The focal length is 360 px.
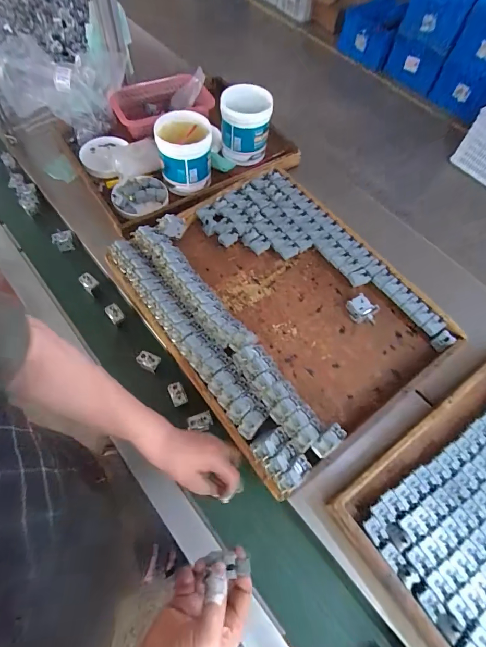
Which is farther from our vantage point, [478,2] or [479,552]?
[478,2]

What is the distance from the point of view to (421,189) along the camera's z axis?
1.978 metres

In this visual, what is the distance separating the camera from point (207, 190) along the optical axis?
84.6 cm

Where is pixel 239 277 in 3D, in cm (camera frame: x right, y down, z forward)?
(-0.7, -8.5, 66.3)

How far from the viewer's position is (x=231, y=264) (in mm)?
678

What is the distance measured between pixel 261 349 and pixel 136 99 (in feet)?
2.905

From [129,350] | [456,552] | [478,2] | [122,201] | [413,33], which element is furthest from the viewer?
[413,33]

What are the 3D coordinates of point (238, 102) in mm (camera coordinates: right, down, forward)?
(-12, -520, 844)

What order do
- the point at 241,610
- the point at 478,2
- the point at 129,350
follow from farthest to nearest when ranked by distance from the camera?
the point at 478,2 > the point at 129,350 > the point at 241,610

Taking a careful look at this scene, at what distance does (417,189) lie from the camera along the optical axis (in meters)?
1.975

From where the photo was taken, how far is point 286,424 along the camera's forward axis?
0.495m

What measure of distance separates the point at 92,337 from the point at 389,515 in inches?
25.22

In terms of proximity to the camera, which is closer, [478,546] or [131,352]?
[478,546]

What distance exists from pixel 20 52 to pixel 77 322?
2.933ft

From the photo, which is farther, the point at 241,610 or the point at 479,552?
the point at 479,552

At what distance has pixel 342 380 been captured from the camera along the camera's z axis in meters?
0.569

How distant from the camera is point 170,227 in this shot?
669 millimetres

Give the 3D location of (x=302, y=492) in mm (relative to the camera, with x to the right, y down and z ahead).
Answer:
(91, 260, 551)

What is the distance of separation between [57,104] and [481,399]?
1303mm

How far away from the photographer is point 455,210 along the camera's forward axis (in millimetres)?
1927

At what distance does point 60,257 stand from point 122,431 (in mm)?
470

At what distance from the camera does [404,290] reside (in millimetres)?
609

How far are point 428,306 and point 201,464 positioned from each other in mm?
443
